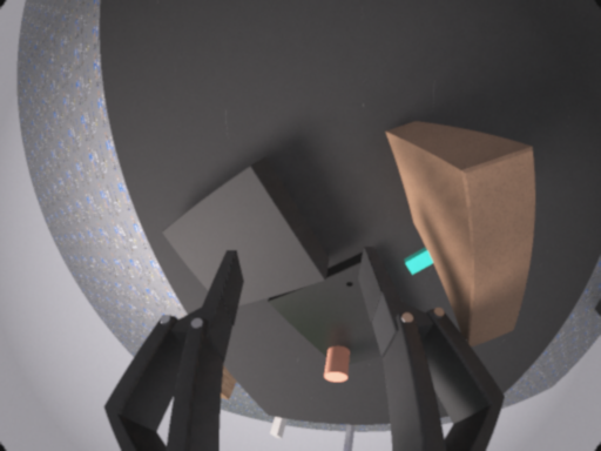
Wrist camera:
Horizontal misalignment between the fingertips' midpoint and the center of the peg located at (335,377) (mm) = 189
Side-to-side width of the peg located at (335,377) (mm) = 28
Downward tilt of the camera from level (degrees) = 60
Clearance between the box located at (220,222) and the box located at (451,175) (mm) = 85
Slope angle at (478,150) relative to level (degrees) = 90
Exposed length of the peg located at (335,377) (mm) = 38
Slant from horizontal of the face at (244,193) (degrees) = 0
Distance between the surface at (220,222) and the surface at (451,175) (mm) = 169
